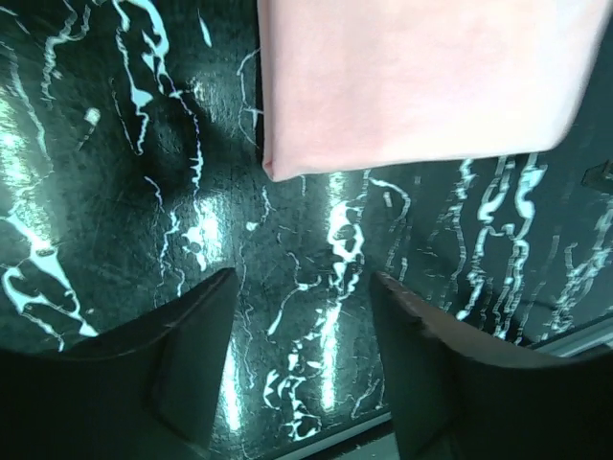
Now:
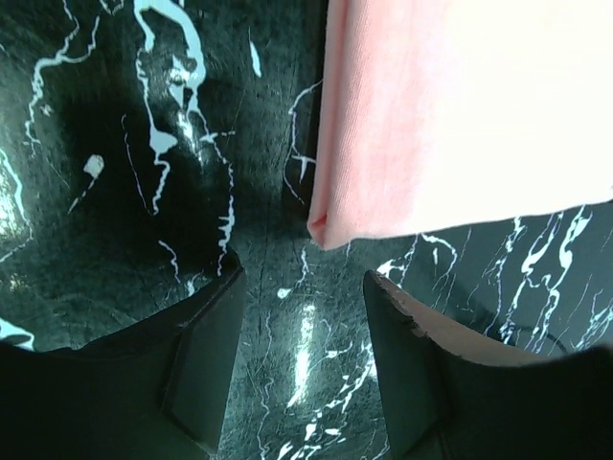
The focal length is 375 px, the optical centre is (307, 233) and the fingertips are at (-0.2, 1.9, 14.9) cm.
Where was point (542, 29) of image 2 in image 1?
out of view
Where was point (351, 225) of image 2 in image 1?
[292, 158]
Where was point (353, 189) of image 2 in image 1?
[290, 128]
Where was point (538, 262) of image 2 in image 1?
[498, 210]
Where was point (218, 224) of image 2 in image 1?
[190, 164]
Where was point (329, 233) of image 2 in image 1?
[274, 165]
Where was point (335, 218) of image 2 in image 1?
[278, 153]
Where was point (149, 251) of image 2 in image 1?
[138, 185]
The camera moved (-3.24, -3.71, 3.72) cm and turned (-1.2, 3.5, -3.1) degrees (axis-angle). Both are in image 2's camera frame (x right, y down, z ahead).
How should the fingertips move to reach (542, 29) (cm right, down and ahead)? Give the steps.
Same point in image 1: out of view, so can't triangulate
Depth ≈ 14.1 cm
Right of the camera ≈ 9.0 cm
Down from the camera ≈ -7.8 cm
Offset = (right, down, depth) − fingertips = (9.0, -7.8, 14.1) − (-0.2, 1.9, 14.9) = (9.2, -9.7, -0.8) cm
Between the fingers? no
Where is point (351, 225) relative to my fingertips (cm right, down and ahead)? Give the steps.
Same point in image 1: (292, 158)
Lens distortion: small
Corrected for the turn = (292, 158) rotated by (1.2, -3.5, 3.1) degrees = (273, 148)
Shift in x = 273 − 351 = -78 px
Pixels from centre = 273 − 307 = -34 px
Depth = (focal length × move right − pixels from centre × move ahead) / shift = (375 × (-3.24) − (-34) × 3.72) / (-78) = (-1215 − (-126.48)) / (-78) = -1088.52 / (-78) = 14.0 cm
Right of the camera = (x − centre x) × depth / focal length = (351 − 307) × 14.0 / 375 = 1.6 cm
Down from the camera = (y − centre y) × depth / focal length = (225 − 233) × 14.0 / 375 = -0.3 cm
Offset = (right, down, depth) − fingertips = (1.6, -0.3, 14.0) − (-0.2, 1.9, 14.9) = (1.8, -2.2, -0.9) cm
Between the fingers? no
